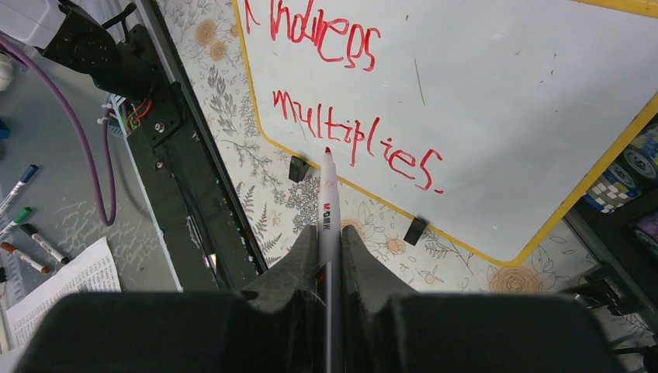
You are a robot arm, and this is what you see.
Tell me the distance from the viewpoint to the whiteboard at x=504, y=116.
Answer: Around 20.8 cm.
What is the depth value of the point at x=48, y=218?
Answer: 58.4 cm.
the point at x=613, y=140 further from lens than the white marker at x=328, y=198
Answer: Yes.
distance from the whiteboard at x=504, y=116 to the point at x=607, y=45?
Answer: Estimated: 6.1 cm.
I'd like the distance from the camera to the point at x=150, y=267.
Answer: About 48.2 cm.
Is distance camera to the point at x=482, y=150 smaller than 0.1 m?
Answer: No.
